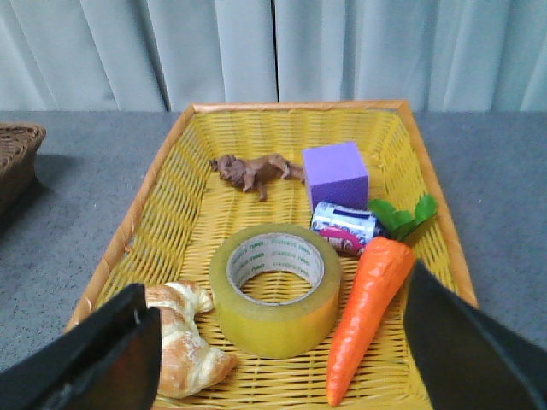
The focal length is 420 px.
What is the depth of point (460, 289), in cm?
31.1
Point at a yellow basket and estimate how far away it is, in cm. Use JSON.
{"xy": [185, 211], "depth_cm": 46.8}
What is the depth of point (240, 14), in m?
0.60
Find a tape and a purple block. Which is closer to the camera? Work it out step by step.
Tape: at (267, 329), depth ≈ 31.3 cm
Purple block: at (335, 168), depth ≈ 43.5 cm
Comparison: 31.3 < 43.5
Answer: tape
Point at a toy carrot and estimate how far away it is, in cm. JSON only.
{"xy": [386, 260], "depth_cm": 34.3}
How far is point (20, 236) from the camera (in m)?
0.49
